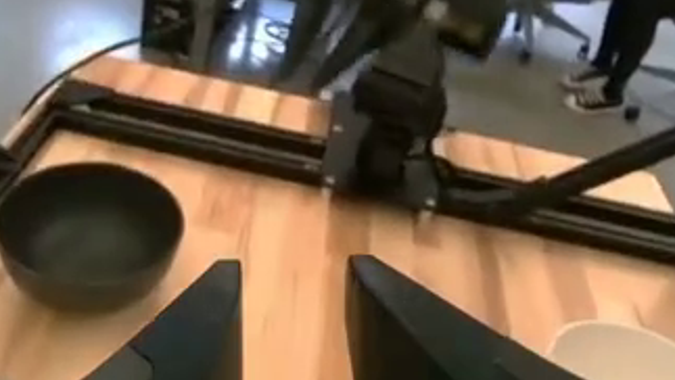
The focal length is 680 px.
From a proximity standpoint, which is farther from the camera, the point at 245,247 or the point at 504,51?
the point at 504,51

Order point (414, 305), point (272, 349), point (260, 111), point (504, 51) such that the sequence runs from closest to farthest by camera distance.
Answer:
point (414, 305)
point (272, 349)
point (260, 111)
point (504, 51)

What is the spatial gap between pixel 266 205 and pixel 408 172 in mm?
163

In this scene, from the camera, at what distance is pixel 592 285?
72.7 centimetres

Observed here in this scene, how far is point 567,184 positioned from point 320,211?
9.96 inches

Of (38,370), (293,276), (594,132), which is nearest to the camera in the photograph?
(38,370)

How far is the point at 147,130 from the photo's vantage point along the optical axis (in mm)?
736

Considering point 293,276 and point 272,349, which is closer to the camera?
point 272,349

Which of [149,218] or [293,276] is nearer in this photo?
[149,218]

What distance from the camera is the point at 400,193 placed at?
0.745 metres

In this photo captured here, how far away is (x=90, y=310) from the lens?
515mm

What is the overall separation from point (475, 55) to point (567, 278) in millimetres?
365

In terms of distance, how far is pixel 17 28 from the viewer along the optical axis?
2511 millimetres

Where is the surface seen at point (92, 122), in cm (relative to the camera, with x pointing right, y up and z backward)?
(-27.3, 7.6, -72.4)

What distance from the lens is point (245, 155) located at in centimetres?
74.0

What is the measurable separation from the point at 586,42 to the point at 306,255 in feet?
10.776

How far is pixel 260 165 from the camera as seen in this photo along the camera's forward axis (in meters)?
0.740

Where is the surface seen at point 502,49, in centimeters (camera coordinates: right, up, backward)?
(79.5, 69.8, -348.4)

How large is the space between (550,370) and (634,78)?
365.7 cm

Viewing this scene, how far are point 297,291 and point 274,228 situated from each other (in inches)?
3.35

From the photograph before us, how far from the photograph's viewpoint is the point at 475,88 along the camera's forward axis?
3.050m

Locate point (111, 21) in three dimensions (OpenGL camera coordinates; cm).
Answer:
(-94.8, 70.8, -271.8)

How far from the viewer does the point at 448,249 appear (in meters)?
0.717
